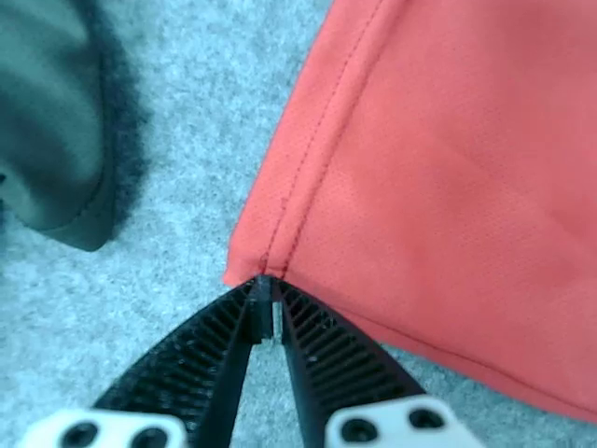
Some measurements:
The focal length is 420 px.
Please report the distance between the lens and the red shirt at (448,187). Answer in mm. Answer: 125mm
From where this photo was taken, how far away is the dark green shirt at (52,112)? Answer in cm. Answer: 9.8cm
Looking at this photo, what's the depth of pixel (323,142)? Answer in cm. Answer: 12.1cm
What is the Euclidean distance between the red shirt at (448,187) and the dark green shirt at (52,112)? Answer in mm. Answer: 106mm
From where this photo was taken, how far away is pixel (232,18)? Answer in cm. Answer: 11.9cm
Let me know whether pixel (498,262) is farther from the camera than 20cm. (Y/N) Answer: N
